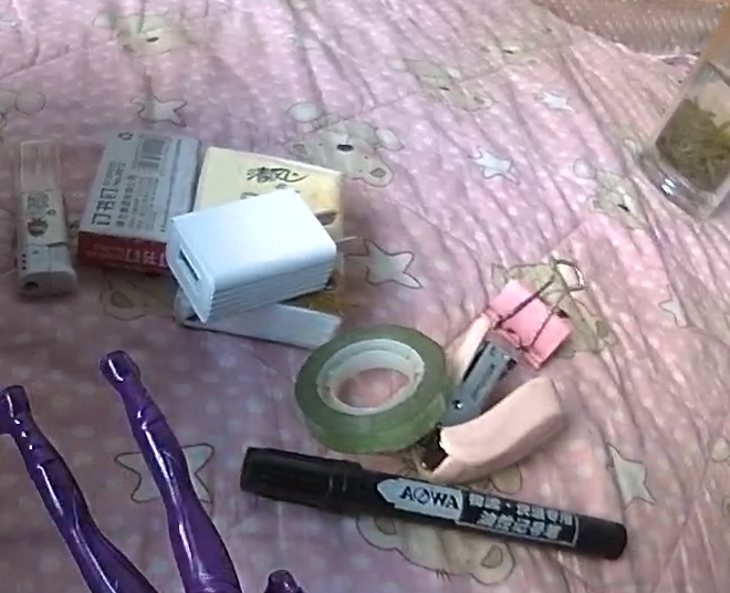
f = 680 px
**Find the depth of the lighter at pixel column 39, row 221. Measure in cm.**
Somewhere near 22.2 cm.

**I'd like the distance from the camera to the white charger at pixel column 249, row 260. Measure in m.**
The camera is 0.194 m from the white charger at pixel column 249, row 260.

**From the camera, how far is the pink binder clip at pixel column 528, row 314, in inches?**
Around 10.9 in.

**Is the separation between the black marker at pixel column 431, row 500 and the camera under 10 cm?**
no

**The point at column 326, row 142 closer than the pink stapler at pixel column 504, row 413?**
no

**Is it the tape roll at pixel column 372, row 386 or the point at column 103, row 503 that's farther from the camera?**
The tape roll at pixel column 372, row 386 is the more distant one.

